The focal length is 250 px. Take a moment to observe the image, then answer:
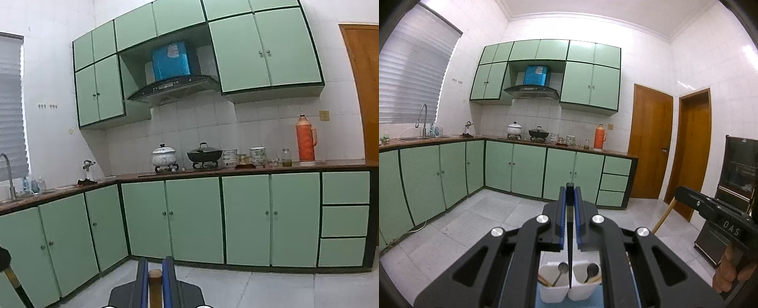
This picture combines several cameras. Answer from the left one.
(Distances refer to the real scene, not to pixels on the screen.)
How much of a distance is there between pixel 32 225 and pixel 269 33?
215.5 cm

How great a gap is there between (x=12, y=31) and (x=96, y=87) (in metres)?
1.109

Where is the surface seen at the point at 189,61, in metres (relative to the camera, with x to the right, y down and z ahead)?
(0.020, -0.854, 2.221)

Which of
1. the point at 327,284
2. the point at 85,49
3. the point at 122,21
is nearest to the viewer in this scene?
the point at 327,284

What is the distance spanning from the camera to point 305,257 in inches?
62.89

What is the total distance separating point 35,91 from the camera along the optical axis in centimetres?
204.9

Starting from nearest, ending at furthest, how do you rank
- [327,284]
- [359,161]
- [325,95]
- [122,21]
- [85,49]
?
1. [327,284]
2. [359,161]
3. [325,95]
4. [122,21]
5. [85,49]

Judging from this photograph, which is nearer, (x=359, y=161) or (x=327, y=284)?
(x=327, y=284)

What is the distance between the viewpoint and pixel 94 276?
5.828ft

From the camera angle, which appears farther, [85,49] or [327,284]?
[85,49]

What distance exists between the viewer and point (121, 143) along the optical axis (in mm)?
2857

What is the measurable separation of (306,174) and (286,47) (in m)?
0.933

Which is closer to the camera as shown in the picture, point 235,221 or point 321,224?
point 321,224

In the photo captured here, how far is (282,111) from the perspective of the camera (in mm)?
2165

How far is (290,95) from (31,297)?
2.508 metres

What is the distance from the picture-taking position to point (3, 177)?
1.619 meters

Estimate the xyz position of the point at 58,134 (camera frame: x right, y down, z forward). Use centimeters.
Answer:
(-128.2, -23.6, 225.2)

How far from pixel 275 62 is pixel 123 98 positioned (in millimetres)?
1385

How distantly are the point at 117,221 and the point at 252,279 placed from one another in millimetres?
1267

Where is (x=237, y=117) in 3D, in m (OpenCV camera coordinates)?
(0.447, -0.345, 2.330)

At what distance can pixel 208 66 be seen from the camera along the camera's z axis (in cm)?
242.0

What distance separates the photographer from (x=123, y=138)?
111.85 inches

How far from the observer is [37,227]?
4.446ft
